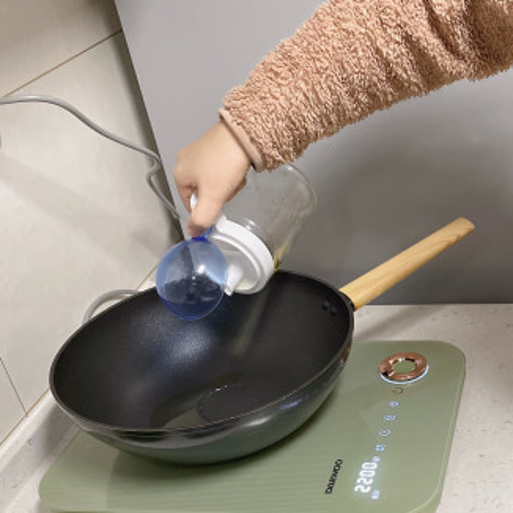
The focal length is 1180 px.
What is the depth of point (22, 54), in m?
1.203
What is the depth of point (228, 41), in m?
1.259
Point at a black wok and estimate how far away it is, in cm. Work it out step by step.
Location: (221, 364)
Endpoints: (70, 414), (472, 228)
Size in pixels = √((472 − 70)² + (414 − 228)²) = 443 px
Real size ≈ 46.3 cm
Depth = focal length × real size / size in pixels = 1180 × 46.3 / 443 = 123.3 cm
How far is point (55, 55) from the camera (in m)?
1.249
